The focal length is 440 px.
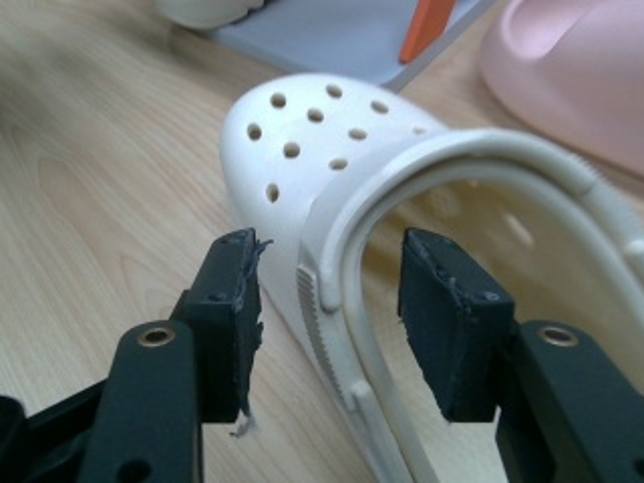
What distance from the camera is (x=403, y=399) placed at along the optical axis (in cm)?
17.6

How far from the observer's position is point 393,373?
0.182 meters

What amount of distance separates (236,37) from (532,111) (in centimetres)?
21.2

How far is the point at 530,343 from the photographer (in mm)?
68

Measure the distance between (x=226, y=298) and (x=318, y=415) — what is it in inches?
4.84

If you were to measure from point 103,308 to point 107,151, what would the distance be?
0.403ft

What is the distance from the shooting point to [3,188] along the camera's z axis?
0.956ft

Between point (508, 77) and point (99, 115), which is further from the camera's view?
point (99, 115)

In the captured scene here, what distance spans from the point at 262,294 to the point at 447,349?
0.141 meters

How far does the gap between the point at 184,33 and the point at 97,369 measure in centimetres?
27.9

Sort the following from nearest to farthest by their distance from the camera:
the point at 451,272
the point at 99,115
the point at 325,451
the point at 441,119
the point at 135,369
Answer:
the point at 135,369 < the point at 451,272 < the point at 325,451 < the point at 441,119 < the point at 99,115

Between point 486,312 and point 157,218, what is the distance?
0.218 metres

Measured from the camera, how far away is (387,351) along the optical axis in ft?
0.614

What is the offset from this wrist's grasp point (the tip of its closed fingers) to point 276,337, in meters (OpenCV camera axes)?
(-0.023, 0.037, 0.086)

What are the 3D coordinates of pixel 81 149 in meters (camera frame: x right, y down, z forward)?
(-0.170, -0.065, 0.297)

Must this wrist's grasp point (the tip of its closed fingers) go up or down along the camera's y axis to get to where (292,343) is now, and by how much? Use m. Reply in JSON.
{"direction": "down", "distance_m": 0.039}

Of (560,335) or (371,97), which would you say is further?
(371,97)

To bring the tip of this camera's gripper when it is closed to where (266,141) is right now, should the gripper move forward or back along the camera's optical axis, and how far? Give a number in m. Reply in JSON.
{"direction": "forward", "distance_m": 0.060}

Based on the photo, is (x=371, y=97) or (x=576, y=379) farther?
(x=371, y=97)

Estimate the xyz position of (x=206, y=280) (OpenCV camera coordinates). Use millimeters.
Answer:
(-21, 7, 78)

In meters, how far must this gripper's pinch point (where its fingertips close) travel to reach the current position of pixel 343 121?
0.082

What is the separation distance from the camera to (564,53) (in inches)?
7.89

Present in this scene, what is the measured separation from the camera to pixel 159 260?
23.4cm

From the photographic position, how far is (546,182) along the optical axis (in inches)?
3.99

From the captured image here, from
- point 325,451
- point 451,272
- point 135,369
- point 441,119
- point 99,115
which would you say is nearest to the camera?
point 135,369

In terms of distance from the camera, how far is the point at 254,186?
163 millimetres

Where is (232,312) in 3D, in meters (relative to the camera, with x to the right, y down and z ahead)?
(-0.015, 0.012, 0.071)
